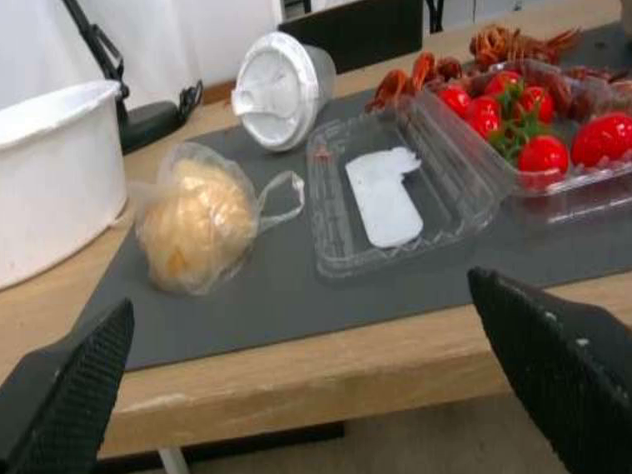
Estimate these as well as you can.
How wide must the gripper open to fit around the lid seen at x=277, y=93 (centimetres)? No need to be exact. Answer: 9 cm or so.
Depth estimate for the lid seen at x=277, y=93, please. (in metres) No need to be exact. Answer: 0.41 m.
